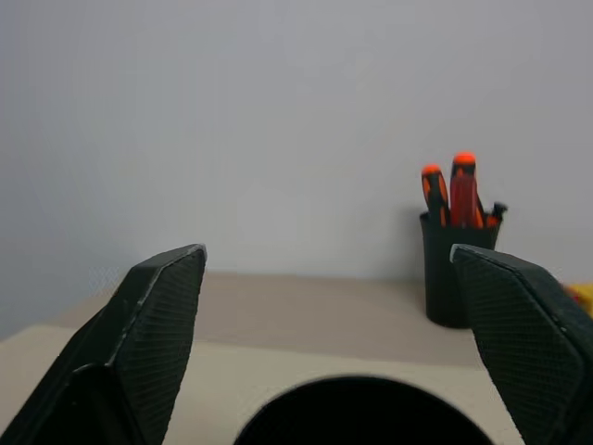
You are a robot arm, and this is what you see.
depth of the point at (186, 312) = 8.7 centimetres
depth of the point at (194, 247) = 9.7 centimetres
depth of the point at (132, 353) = 6.0 centimetres
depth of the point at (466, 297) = 9.7 centimetres
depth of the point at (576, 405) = 5.9 centimetres
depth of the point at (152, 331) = 6.7 centimetres
